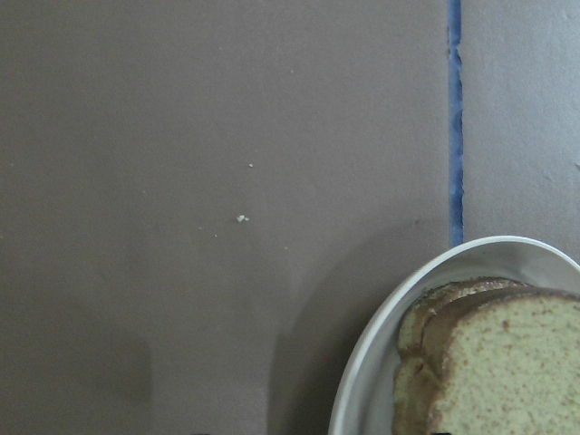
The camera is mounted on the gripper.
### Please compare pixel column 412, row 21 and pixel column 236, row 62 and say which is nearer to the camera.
pixel column 236, row 62

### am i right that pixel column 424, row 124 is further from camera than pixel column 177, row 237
yep

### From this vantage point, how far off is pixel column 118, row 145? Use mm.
169 mm

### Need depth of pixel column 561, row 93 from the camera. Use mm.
274 mm

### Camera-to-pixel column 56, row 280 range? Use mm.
159 mm

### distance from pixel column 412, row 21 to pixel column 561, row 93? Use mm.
122 mm

